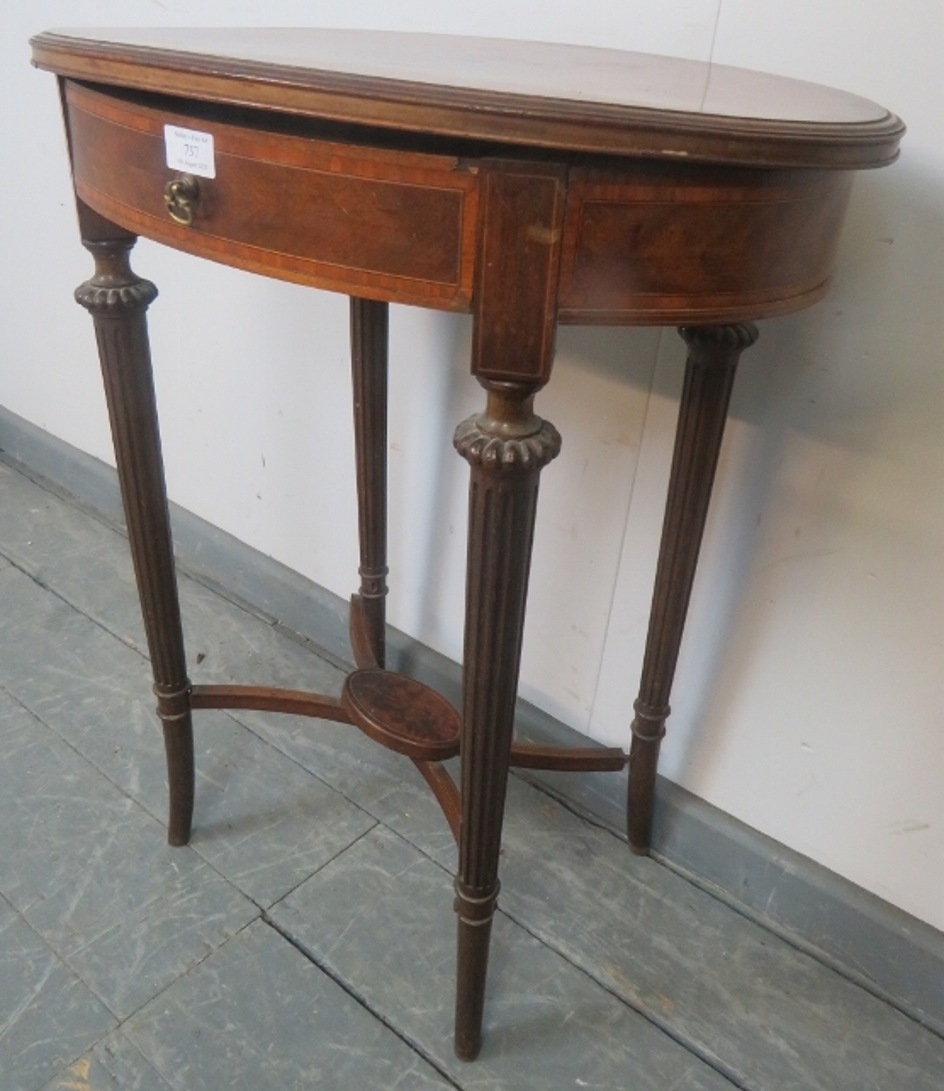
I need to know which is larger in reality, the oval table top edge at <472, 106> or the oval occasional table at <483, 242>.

The oval occasional table.

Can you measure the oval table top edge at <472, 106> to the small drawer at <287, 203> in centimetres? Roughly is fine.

17 cm.

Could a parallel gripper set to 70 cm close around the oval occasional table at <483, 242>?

Yes.

